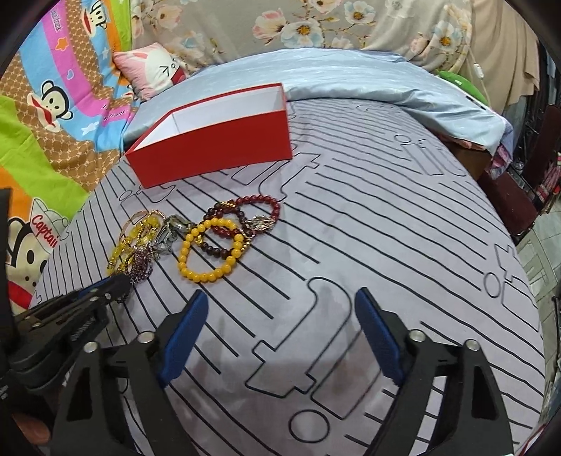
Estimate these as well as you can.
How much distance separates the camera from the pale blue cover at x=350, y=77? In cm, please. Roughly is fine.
It's about 45 cm away.
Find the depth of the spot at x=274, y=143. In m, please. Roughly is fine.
The camera is 0.24 m from the spot at x=274, y=143.
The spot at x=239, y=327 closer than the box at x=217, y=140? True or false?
true
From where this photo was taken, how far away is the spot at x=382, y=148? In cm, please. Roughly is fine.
Roughly 26 cm.
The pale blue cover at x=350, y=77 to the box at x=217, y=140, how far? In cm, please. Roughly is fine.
Straight line: 46 cm.
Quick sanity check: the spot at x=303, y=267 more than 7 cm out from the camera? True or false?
true
